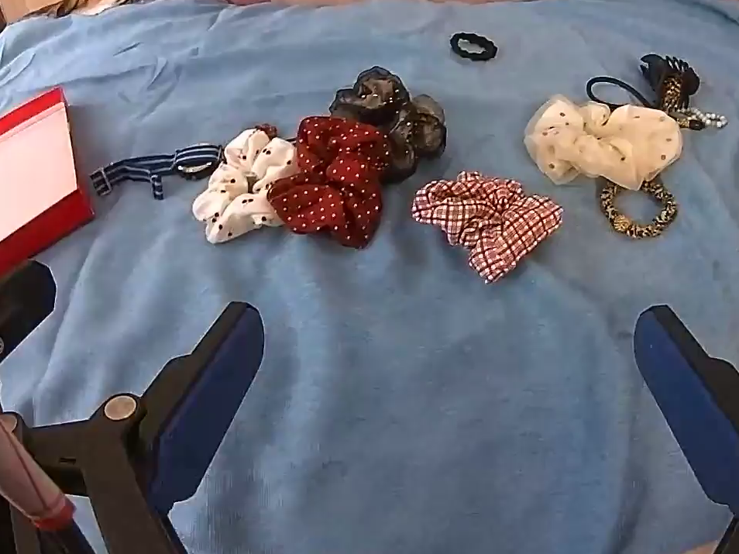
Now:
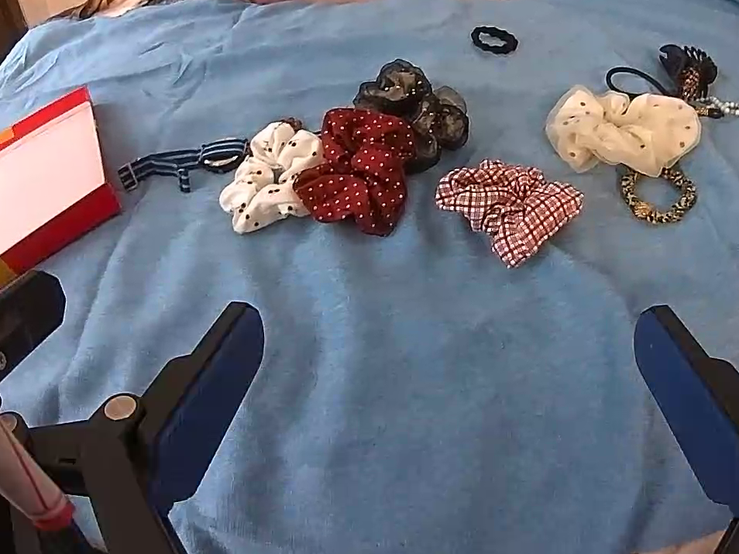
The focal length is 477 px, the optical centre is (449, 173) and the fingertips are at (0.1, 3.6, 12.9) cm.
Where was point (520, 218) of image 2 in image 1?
[498, 232]
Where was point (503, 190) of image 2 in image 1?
[481, 204]
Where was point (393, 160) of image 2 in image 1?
[369, 171]
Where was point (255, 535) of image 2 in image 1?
[231, 553]
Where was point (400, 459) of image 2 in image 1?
[379, 480]
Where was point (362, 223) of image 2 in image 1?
[337, 235]
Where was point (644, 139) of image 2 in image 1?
[624, 151]
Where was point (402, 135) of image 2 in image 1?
[378, 145]
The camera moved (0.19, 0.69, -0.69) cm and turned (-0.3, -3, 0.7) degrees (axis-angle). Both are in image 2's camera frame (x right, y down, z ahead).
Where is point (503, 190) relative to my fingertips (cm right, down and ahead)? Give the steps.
In image 1: (481, 204)
Lens distortion: small
Without the rotation = (481, 204) rotated by (0.3, 3, -0.7) degrees = (507, 201)
Shift in y = 201 − 190 = 11 px
Pixels from centre = 201 − 173 = 28 px
Depth = (focal length × move down − pixels from centre × move ahead) / shift = (477 × 0.69 − 28 × (-0.69)) / 11 = (329.13 − (-19.32)) / 11 = 348.45 / 11 = 31.7 cm
Right of the camera = (x − centre x) × depth / focal length = (503 − 449) × 31.7 / 477 = 3.6 cm
Down from the camera = (y − centre y) × depth / focal length = (190 − 173) × 31.7 / 477 = 1.1 cm
Offset = (right, down, depth) − fingertips = (3.6, 1.1, 31.7) − (0.1, 3.6, 12.9) = (3.5, -2.5, 18.8) cm
If I closed now, would that point be between the fingertips? no
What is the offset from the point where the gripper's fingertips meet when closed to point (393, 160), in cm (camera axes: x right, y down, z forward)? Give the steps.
In image 1: (369, 171)
Lens distortion: small
Without the rotation = (369, 171) rotated by (0.3, 3, -0.7) degrees = (394, 169)
Shift in y = 169 − 160 = 9 px, too small to triangulate
Depth ≈ 32.5 cm
Right of the camera = (x − centre x) × depth / focal length = (393 − 449) × 32.5 / 477 = -3.8 cm
Down from the camera = (y − centre y) × depth / focal length = (160 − 173) × 32.5 / 477 = -0.9 cm
Offset = (right, down, depth) − fingertips = (-3.8, -0.9, 32.5) − (0.1, 3.6, 12.9) = (-3.9, -4.5, 19.6) cm
If I closed now, would that point be between the fingertips? no
